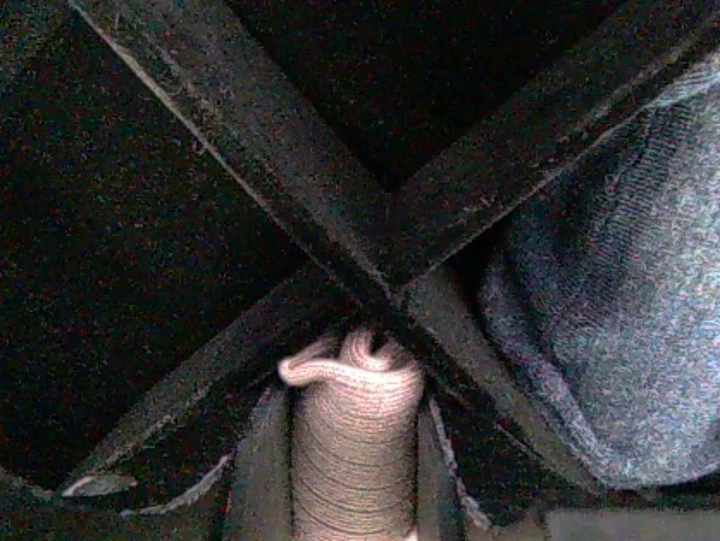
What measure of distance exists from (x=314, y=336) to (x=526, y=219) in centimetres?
4.9

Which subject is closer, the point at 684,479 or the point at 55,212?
the point at 684,479

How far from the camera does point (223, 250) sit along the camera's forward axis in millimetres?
156

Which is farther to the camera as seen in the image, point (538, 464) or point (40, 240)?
point (40, 240)

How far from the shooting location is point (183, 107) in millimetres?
87

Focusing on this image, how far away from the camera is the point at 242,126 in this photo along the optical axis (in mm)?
92

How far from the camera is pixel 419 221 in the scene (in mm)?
111

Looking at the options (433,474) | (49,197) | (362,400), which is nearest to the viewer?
(433,474)

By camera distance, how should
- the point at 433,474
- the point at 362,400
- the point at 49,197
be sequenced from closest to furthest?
the point at 433,474 < the point at 362,400 < the point at 49,197

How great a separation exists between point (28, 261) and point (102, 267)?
0.017 metres

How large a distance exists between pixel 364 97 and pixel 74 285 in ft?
0.269

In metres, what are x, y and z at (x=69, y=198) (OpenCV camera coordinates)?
(-0.065, -0.016, 0.154)

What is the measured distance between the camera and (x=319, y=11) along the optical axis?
135 mm

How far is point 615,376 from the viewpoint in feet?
0.382

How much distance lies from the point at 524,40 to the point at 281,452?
9.2 centimetres

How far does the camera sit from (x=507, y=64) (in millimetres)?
136

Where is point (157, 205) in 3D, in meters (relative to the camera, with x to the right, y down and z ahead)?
(-0.045, -0.014, 0.153)

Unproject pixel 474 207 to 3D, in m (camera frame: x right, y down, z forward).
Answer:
(0.016, -0.009, 0.096)

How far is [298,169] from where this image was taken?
0.334ft

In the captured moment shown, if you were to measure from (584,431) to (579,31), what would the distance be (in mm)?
78

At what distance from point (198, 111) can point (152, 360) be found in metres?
0.097

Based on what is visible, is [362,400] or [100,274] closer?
[362,400]

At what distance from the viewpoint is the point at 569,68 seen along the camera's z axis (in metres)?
0.119
